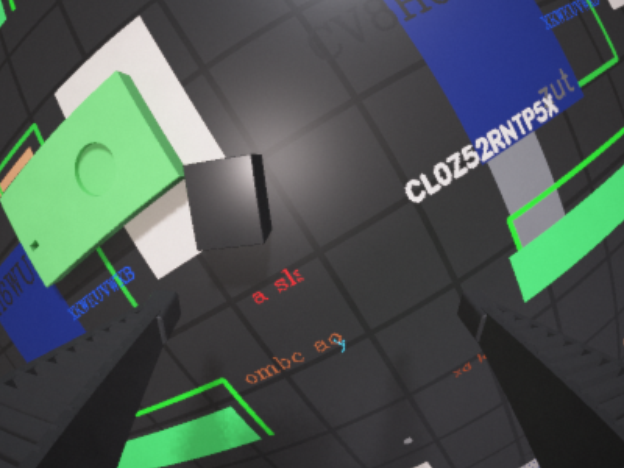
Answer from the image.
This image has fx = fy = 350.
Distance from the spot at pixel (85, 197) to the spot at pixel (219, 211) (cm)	8
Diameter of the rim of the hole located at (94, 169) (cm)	3
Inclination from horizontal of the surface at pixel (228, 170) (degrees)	0
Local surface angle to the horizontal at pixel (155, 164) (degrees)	0
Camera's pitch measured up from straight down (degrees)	13
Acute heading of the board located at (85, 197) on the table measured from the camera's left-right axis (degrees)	32
